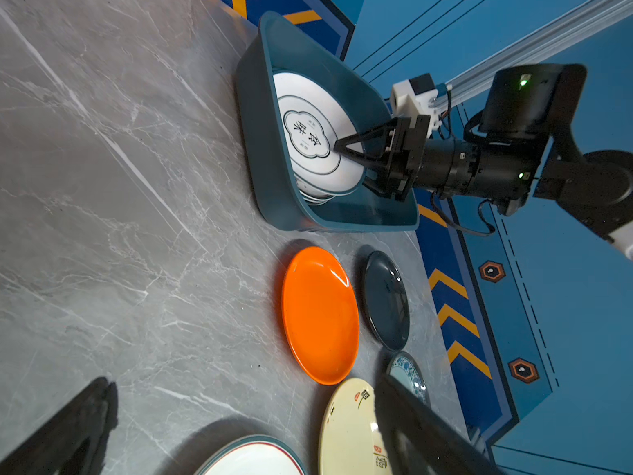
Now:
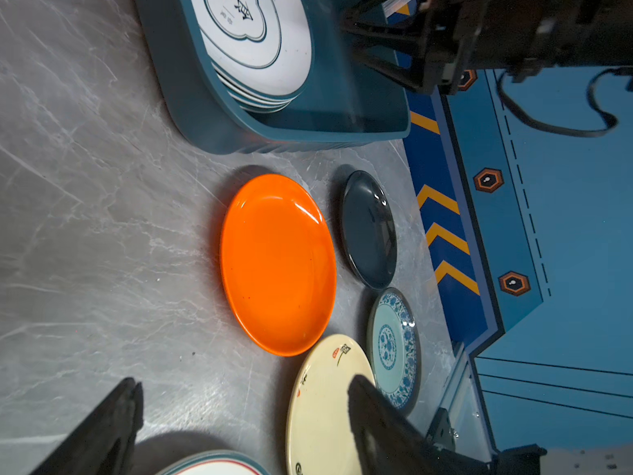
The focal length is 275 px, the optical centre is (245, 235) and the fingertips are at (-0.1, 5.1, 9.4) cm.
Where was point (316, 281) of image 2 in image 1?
[343, 332]
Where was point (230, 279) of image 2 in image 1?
[287, 317]
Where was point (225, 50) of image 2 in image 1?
[300, 163]
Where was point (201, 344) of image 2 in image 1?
[264, 360]
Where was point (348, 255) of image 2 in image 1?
[369, 317]
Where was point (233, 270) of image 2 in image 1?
[288, 311]
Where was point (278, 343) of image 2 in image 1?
[316, 372]
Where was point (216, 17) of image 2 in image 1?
[296, 146]
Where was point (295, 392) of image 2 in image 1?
[325, 419]
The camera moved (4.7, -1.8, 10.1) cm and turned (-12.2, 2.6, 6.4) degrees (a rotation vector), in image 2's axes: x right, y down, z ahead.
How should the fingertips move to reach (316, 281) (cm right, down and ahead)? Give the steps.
Match in image 1: (343, 332)
Lens distortion: small, but non-square pixels can throw off triangulation
Depth by eye ≈ 29.2 cm
Right of the camera ≈ 7.5 cm
Down from the camera ≈ 4.6 cm
From the fingertips = (right, down, depth) - fingertips = (7.5, 4.6, 29.2) - (-0.1, 5.1, 9.4) = (7.6, -0.5, 19.8) cm
Between the fingers? no
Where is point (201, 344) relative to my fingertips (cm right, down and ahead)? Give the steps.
Match in image 1: (264, 360)
Lens distortion: small
With the camera's turn undone = (264, 360) rotated by (12.2, -2.6, -6.4) degrees = (260, 293)
Shift in x = 260 - 201 = 59 px
Pixels from centre = 260 - 245 = 15 px
Depth = (focal length · move right - pixels from centre · move ahead) / shift = (275 · 4.7 - 15 · 10.1) / 59 = (1292.5 - 151.5) / 59 = 1141 / 59 = 19.3 cm
Right of the camera ≈ -3.1 cm
Down from the camera ≈ 7.2 cm
From the fingertips = (right, down, depth) - fingertips = (-3.1, 7.2, 19.3) - (-0.1, 5.1, 9.4) = (-3.0, 2.1, 9.9) cm
Between the fingers? no
